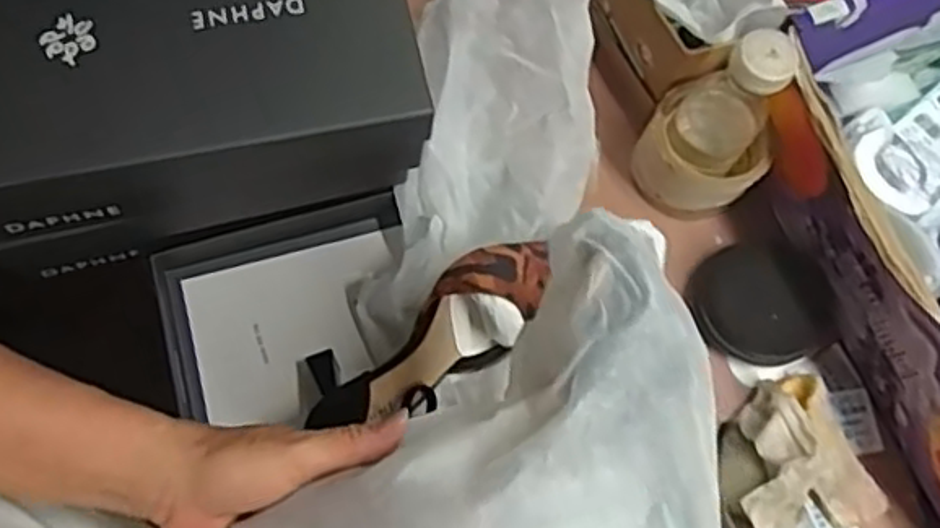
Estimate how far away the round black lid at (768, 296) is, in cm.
68.1
